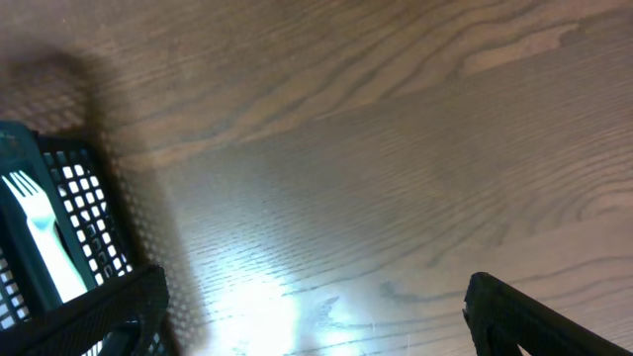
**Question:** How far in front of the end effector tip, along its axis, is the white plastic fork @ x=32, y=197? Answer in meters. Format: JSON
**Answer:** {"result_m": 0.177}

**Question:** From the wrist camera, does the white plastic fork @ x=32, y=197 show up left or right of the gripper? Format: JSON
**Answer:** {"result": "left"}

